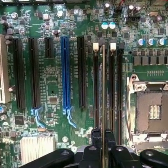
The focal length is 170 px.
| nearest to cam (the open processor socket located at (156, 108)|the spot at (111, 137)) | the spot at (111, 137) |
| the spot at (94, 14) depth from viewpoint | 215 millimeters |
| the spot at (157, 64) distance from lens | 215 millimeters |
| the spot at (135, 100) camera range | 223 millimeters |
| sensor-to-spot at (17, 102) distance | 222 millimeters |
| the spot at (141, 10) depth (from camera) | 213 millimeters |
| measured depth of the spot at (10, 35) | 215 millimeters |
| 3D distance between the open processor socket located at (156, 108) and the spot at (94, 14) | 147 millimeters |
